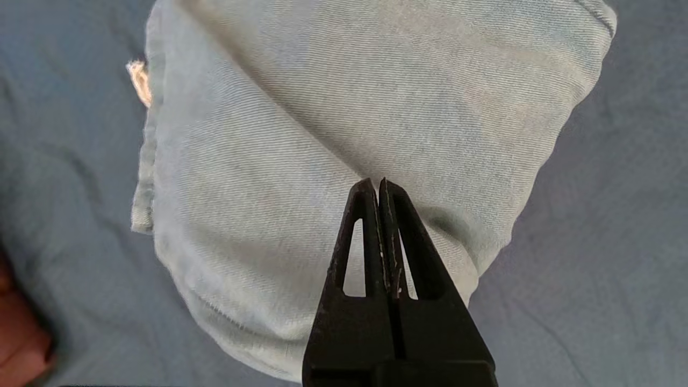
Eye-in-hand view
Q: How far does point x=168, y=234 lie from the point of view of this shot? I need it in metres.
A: 0.225m
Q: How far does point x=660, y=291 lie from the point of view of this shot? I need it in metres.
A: 0.228m
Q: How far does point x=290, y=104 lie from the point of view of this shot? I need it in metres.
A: 0.211m
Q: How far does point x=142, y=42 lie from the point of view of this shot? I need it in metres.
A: 0.264m
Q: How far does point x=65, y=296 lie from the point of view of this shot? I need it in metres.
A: 0.292m
